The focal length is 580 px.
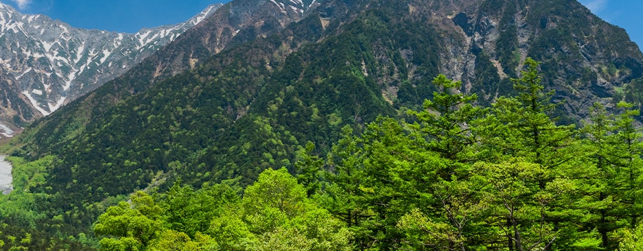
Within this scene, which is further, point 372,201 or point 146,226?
point 146,226

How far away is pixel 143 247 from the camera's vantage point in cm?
6653

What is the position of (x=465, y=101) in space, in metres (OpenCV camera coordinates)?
(11.02, -1.74, 47.33)

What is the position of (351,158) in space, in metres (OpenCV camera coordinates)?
(3.27, 4.06, 70.01)

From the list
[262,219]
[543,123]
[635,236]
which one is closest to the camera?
[635,236]

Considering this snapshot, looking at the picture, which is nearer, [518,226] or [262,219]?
[518,226]

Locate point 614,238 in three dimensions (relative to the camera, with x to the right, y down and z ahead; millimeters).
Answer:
(23129, 9156, 49020)

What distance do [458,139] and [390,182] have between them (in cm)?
1110

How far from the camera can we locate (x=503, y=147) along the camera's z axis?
157 feet

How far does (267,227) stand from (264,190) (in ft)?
44.0

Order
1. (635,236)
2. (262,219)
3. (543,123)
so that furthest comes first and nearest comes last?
(262,219)
(543,123)
(635,236)

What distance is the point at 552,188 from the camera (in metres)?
40.4

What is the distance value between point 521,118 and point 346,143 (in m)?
31.4

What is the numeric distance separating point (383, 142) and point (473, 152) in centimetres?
1690

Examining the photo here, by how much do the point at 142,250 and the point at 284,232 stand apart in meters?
23.8

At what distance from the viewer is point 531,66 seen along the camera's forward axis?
164 feet

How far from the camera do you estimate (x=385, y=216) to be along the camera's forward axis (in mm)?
55181

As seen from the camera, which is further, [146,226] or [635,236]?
[146,226]

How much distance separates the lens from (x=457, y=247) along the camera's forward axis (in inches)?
1710

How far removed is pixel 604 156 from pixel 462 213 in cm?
2266

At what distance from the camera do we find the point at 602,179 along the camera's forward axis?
166 ft

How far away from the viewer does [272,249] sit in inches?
1880

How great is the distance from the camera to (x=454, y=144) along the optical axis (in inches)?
1851
